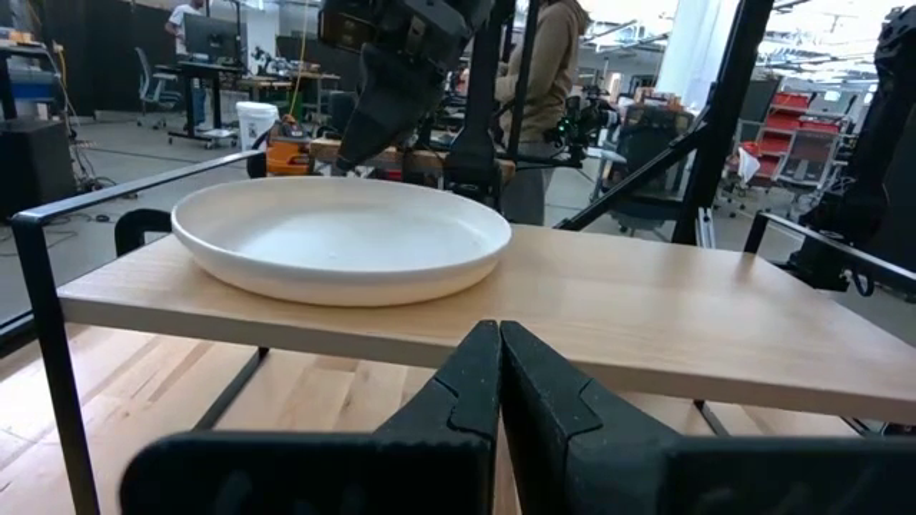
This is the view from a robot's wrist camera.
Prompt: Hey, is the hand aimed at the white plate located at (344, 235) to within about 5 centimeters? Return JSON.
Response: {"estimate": false}

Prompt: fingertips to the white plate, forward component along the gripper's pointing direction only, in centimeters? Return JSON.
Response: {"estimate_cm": 19.3}

